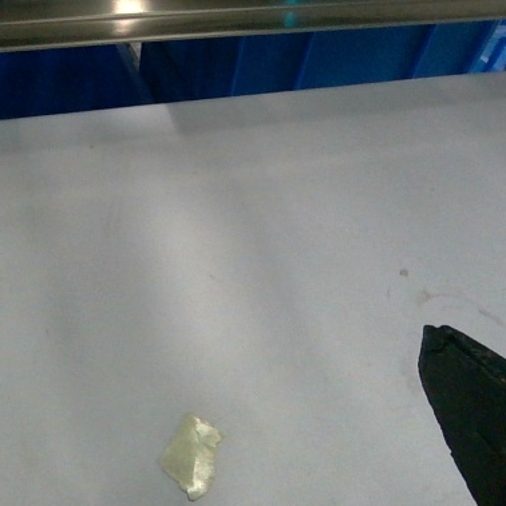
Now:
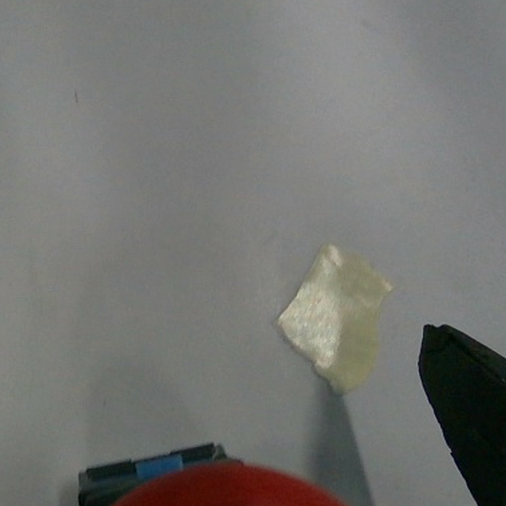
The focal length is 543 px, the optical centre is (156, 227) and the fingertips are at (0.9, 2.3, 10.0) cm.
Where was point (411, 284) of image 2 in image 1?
[234, 435]
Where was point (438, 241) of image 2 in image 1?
[250, 409]
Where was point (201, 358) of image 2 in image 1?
[116, 483]
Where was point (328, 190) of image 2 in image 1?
[189, 380]
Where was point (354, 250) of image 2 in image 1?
[203, 415]
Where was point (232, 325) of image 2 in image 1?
[134, 463]
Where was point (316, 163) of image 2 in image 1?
[183, 364]
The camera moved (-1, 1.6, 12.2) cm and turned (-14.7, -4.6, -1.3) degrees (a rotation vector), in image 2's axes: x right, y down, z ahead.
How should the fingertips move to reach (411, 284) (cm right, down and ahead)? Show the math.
Same point in image 1: (234, 435)
Lens distortion: small
With the camera's turn undone = (234, 435) rotated by (14.7, 4.6, 1.3) degrees = (270, 290)
Parallax in x = 270 − 411 = -141 px
Pixels from centre = 270 − 156 = 114 px
Depth = (focal length × move right − pixels from centre × move ahead) / parallax = (543 × (-1) − 114 × 12.2) / (-141) = (-543 − 1390.8) / (-141) = -1933.8 / (-141) = 13.7 cm
Right of the camera = (x − centre x) × depth / focal length = (411 − 156) × 13.7 / 543 = 6.4 cm
Down from the camera = (y − centre y) × depth / focal length = (284 − 227) × 13.7 / 543 = 1.4 cm
Offset = (right, down, depth) − fingertips = (6.4, 1.4, 13.7) − (0.9, 2.3, 10.0) = (5.5, -0.9, 3.7) cm
Between the fingers? no
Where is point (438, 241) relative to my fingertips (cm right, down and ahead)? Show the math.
Same point in image 1: (250, 409)
Lens distortion: small
With the camera's turn undone = (250, 409) rotated by (14.7, 4.6, 1.3) degrees = (287, 267)
Parallax in x = 287 − 438 = -151 px
Pixels from centre = 287 − 156 = 131 px
Depth = (focal length × move right − pixels from centre × move ahead) / parallax = (543 × (-1) − 131 × 12.2) / (-151) = (-543 − 1598.2) / (-151) = -2141.2 / (-151) = 14.2 cm
Right of the camera = (x − centre x) × depth / focal length = (438 − 156) × 14.2 / 543 = 7.4 cm
Down from the camera = (y − centre y) × depth / focal length = (241 − 227) × 14.2 / 543 = 0.4 cm
Offset = (right, down, depth) − fingertips = (7.4, 0.4, 14.2) − (0.9, 2.3, 10.0) = (6.5, -1.9, 4.2) cm
Between the fingers? no
